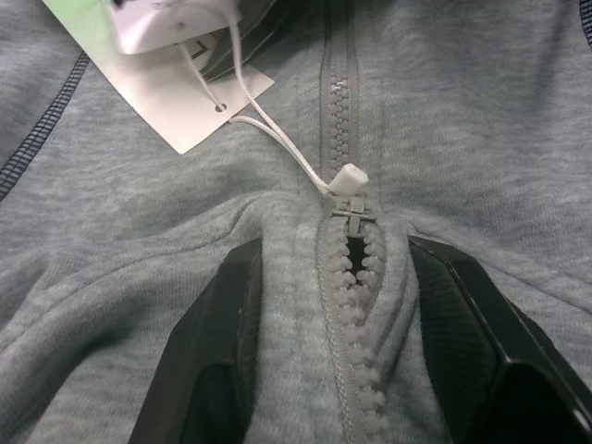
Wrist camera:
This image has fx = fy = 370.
At what distance from the camera does the zipper slider at column 351, row 208 appear?
About 4 inches

At what distance from the camera does the paper tags at column 199, row 103 appear?
About 5 inches

At what distance from the camera does the spot at pixel column 322, row 307 appear?
About 3 inches

At what distance from the camera does the spot at pixel column 408, row 23 appear?
About 5 inches

At what distance from the camera does the spot at pixel column 399, row 82 appear?
About 5 inches

At what distance from the camera does the spot at pixel column 464, row 189 appear?
About 4 inches

Which one is more in the foreground, the spot at pixel column 179, row 66 or the spot at pixel column 271, row 311?
The spot at pixel column 271, row 311

Quick one: depth of the spot at pixel column 131, row 105?
About 5 inches

